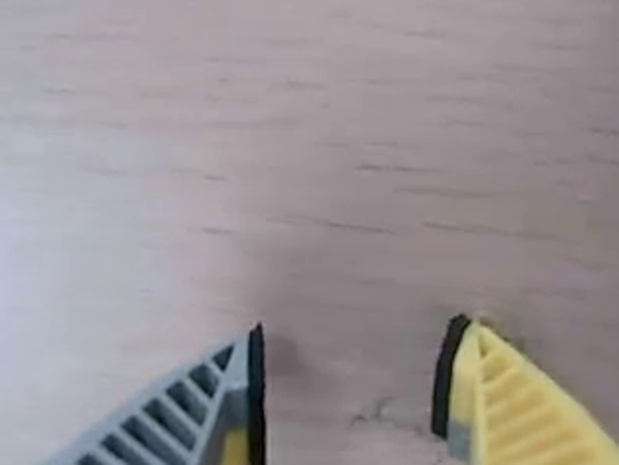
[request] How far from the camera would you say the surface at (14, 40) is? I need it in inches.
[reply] 4.5 in.
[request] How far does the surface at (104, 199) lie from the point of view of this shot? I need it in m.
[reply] 0.120 m.
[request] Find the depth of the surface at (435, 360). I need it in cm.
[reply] 12.5 cm.
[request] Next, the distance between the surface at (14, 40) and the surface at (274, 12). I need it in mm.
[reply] 33 mm.
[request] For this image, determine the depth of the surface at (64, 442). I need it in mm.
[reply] 130 mm.
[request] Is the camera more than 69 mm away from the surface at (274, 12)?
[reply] Yes.
